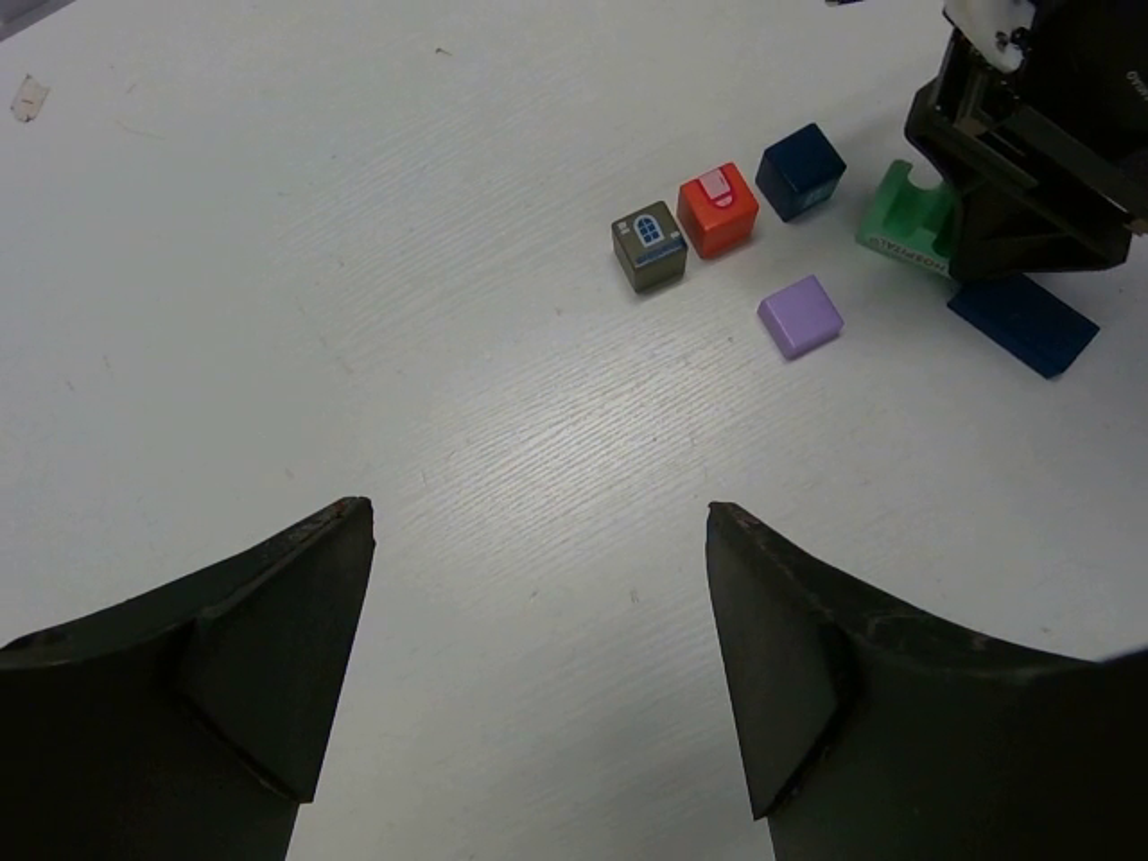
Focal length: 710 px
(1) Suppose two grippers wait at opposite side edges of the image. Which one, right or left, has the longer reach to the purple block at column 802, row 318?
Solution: left
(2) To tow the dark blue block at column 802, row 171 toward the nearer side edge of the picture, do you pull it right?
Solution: yes
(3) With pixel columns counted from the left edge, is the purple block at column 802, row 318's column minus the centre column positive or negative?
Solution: positive
